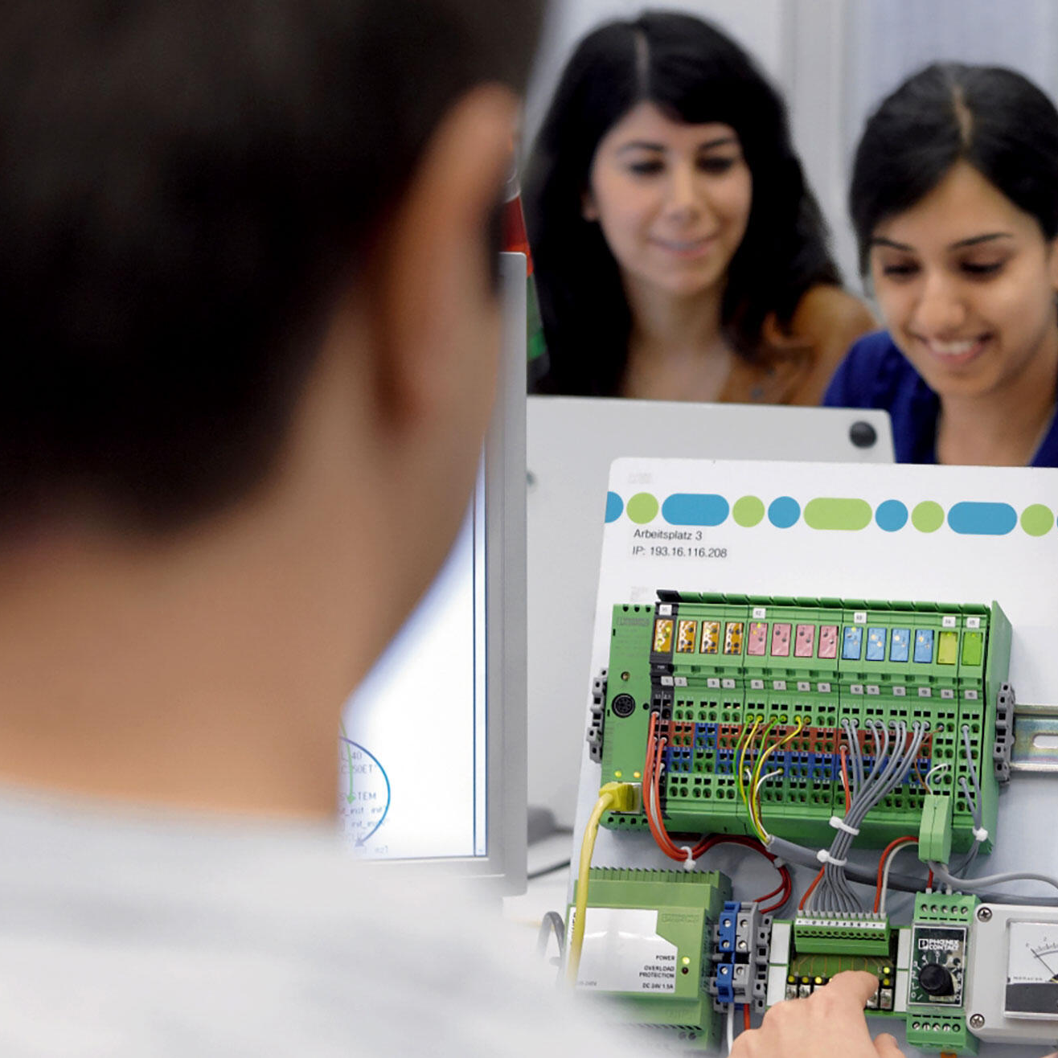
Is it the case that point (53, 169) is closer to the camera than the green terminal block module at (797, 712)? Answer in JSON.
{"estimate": true}
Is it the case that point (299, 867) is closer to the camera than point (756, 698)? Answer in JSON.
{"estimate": true}
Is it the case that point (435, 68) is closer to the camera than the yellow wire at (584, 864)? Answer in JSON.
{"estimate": true}
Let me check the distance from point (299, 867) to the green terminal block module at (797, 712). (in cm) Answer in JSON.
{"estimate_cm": 60.3}
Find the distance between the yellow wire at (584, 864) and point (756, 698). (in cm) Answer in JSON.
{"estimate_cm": 12.3}
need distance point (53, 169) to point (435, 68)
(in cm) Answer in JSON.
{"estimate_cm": 10.4}
